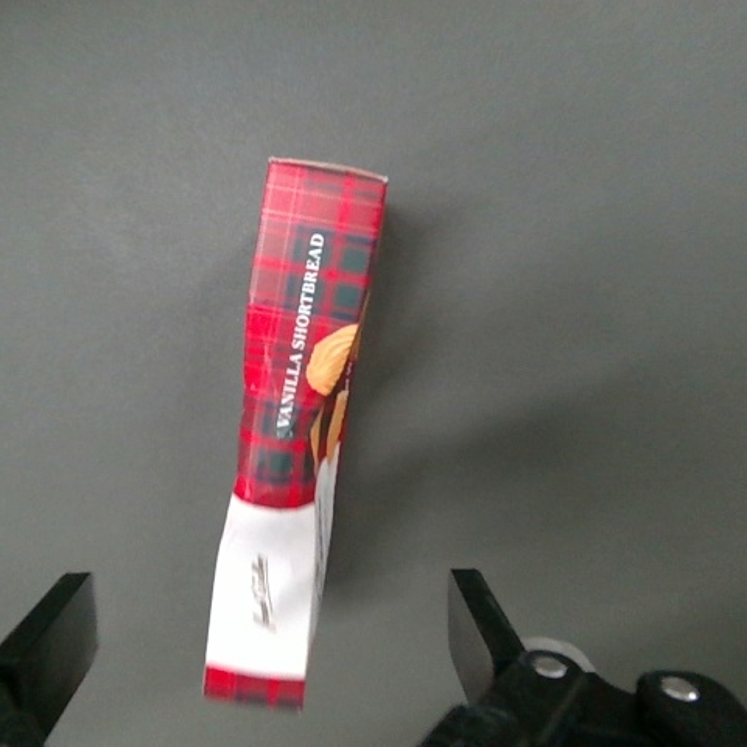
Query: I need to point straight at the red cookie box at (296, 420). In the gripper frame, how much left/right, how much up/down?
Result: 0.7 cm to the right; 3.2 cm up
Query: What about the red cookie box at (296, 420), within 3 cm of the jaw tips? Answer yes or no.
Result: No
